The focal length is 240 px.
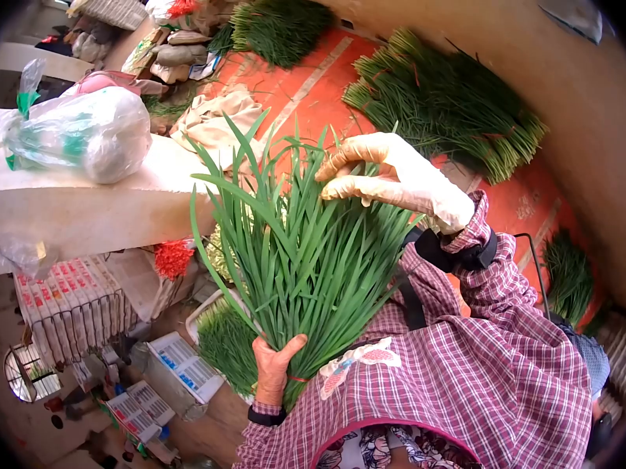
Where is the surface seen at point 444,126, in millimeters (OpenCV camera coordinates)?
(630, -515, 935)

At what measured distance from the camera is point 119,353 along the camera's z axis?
1446 mm

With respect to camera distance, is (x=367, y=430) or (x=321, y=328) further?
(x=321, y=328)

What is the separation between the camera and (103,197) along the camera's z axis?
51.8 centimetres

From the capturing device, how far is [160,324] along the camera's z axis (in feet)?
5.343

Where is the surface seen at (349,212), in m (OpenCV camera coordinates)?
(0.045, -0.026, 0.289)

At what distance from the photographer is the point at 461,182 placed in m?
1.082

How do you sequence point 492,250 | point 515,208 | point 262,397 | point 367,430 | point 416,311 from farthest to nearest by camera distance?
1. point 515,208
2. point 416,311
3. point 262,397
4. point 492,250
5. point 367,430

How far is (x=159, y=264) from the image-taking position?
0.858 m

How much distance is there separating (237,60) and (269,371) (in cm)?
183.3

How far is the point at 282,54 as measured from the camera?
116.5 cm

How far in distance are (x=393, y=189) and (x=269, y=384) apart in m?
0.332

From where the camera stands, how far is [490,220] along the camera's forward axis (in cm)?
106.8

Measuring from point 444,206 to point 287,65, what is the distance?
1470mm

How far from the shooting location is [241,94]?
1.250m

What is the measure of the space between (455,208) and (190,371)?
1929 mm

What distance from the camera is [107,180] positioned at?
18.19 inches

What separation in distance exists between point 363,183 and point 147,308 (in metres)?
1.551

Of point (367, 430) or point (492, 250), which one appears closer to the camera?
point (367, 430)

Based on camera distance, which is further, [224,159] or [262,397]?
[224,159]

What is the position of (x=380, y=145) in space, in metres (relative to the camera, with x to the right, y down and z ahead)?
(0.064, -0.084, 0.209)

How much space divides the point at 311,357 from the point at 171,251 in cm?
80.2

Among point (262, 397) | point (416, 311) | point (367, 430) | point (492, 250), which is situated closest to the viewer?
point (367, 430)
